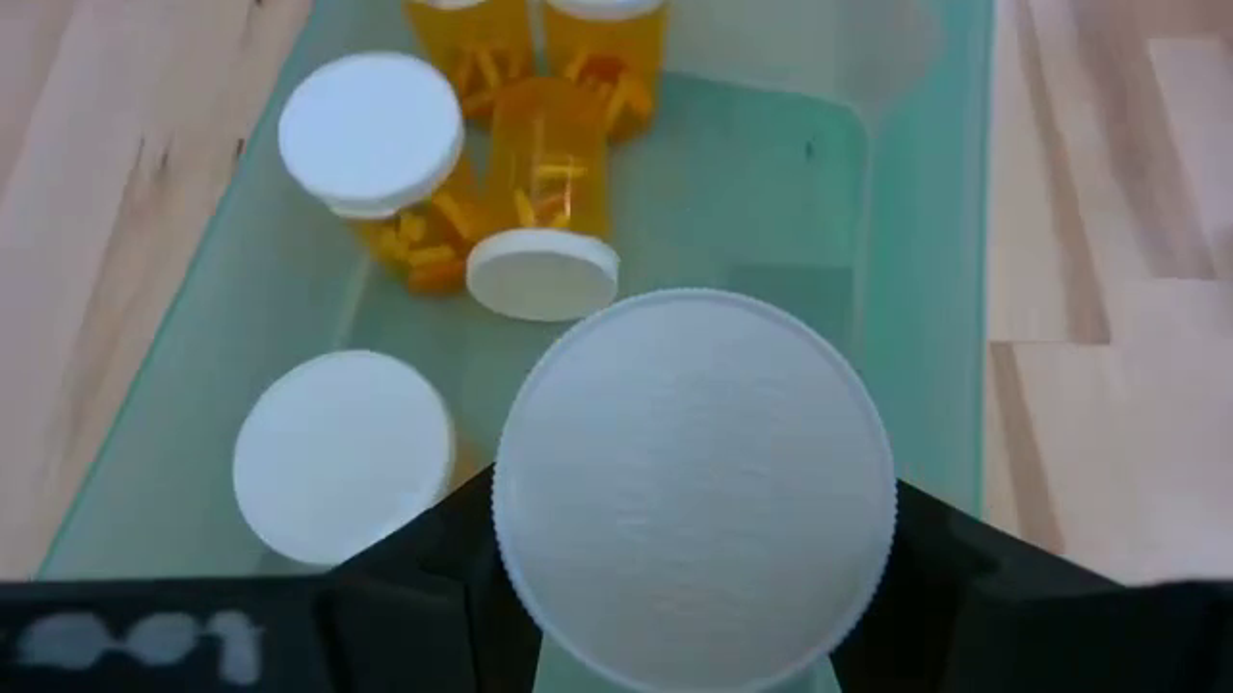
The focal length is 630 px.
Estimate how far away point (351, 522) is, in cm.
12.1
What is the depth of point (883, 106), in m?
0.244
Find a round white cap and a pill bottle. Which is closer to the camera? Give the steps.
Round white cap: pixel (696, 482), depth ~ 6.8 cm
Pill bottle: pixel (602, 31), depth ~ 18.4 cm
Comparison: 6.8 < 18.4
Closer to the camera: round white cap
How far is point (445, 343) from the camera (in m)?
0.211
